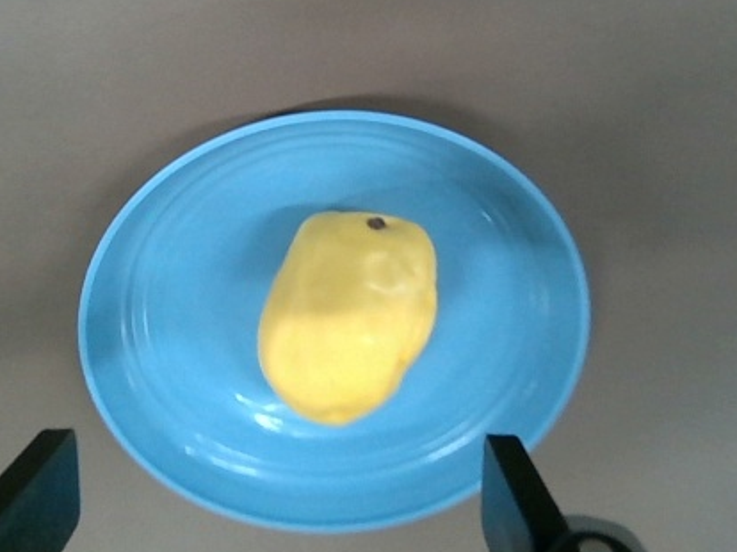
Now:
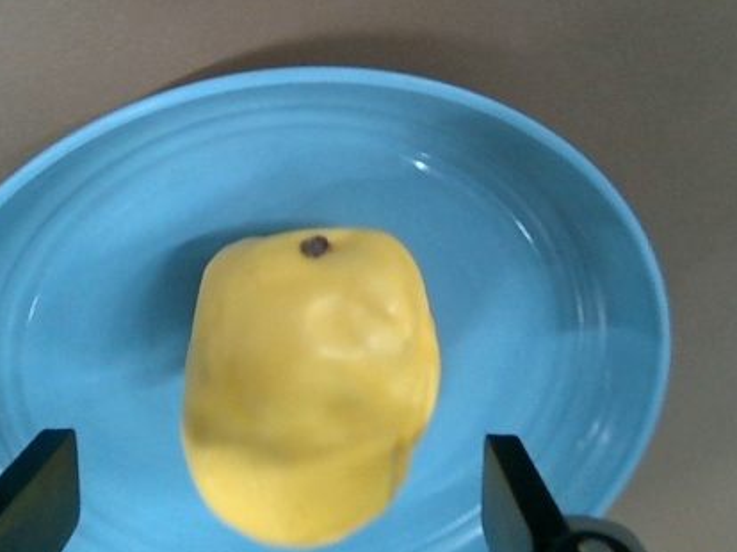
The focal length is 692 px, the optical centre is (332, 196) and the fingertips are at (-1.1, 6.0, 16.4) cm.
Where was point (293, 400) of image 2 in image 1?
[345, 312]
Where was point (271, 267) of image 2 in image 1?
[348, 230]
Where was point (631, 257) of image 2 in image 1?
[568, 273]
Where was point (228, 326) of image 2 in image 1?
[315, 260]
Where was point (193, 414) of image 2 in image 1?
[275, 314]
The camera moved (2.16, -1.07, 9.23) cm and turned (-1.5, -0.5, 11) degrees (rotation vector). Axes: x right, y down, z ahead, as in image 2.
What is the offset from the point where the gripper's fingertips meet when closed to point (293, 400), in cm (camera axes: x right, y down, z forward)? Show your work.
In image 1: (345, 312)
Lens distortion: small
Without the rotation = (345, 312) rotated by (1.5, 0.5, -11) degrees = (371, 288)
Parallax in y = 288 − 400 = -112 px
Pixels from centre = 288 − 196 = 92 px
Depth = (focal length × move down − pixels from centre × move ahead) / parallax = (692 × (-1.07) − 92 × 9.23) / (-112) = (-740.44 − 849.16) / (-112) = -1589.6 / (-112) = 14.2 cm
Right of the camera = (x − centre x) × depth / focal length = (293 − 332) × 14.2 / 692 = -0.8 cm
Down from the camera = (y − centre y) × depth / focal length = (400 − 196) × 14.2 / 692 = 4.2 cm
From the fingertips = (right, down, depth) − fingertips = (-0.8, 4.2, 14.2) − (-1.1, 6.0, 16.4) = (0.3, -1.8, -2.2) cm
Between the fingers? no
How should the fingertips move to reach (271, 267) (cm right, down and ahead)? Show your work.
In image 1: (348, 230)
Lens distortion: small
Without the rotation = (348, 230) rotated by (1.5, 0.5, -11) degrees = (358, 208)
Parallax in x = 358 − 271 = 87 px
Pixels from centre = 358 − 332 = 26 px
Depth = (focal length × move right − pixels from centre × move ahead) / parallax = (692 × 2.16 − 26 × 9.23) / 87 = (1494.72 − 239.98) / 87 = 1254.74 / 87 = 14.4 cm
Right of the camera = (x − centre x) × depth / focal length = (271 − 332) × 14.4 / 692 = -1.3 cm
Down from the camera = (y − centre y) × depth / focal length = (267 − 196) × 14.4 / 692 = 1.5 cm
From the fingertips = (right, down, depth) − fingertips = (-1.3, 1.5, 14.4) − (-1.1, 6.0, 16.4) = (-0.2, -4.5, -2.0) cm
Between the fingers? no
